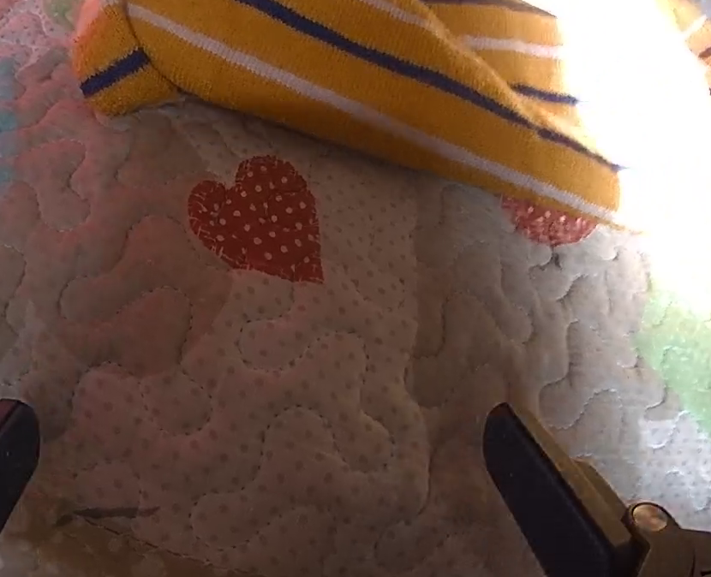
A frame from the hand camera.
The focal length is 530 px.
From this vantage point, how far off is pixel 38,340 in cm? Just the number. -> 11.2
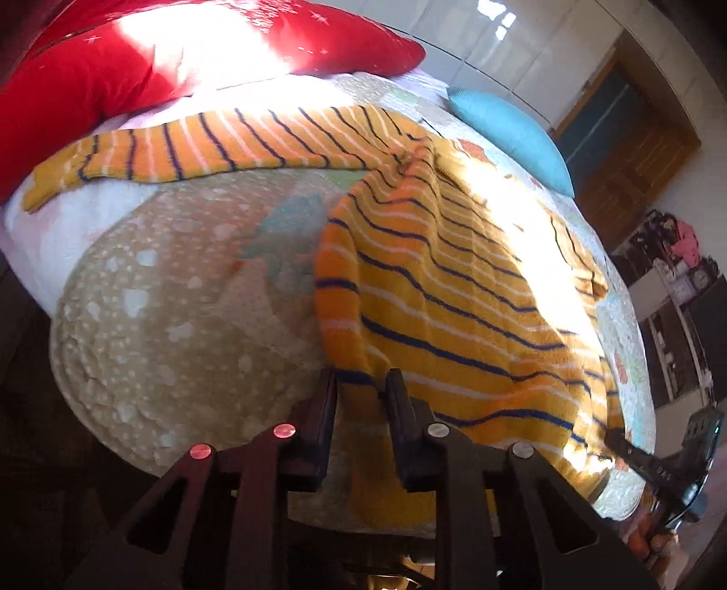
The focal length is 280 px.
From this vantage point, how far off is pixel 230,211 in cm? Just the number. -> 16.1
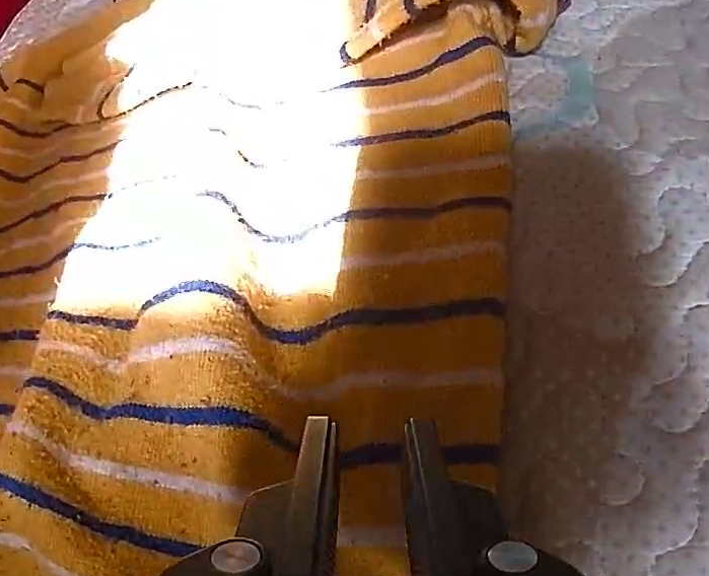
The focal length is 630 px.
From this vantage point, how far off is pixel 702,534 in cm? Just the number. -> 12.9
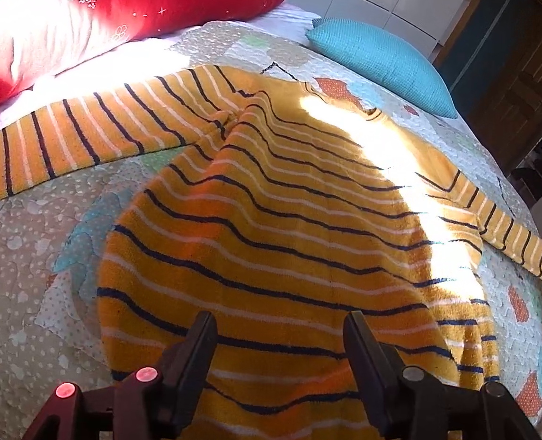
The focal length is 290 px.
From this vantage point, how far off is pixel 466,222 in cm? Just the number. -> 33.0
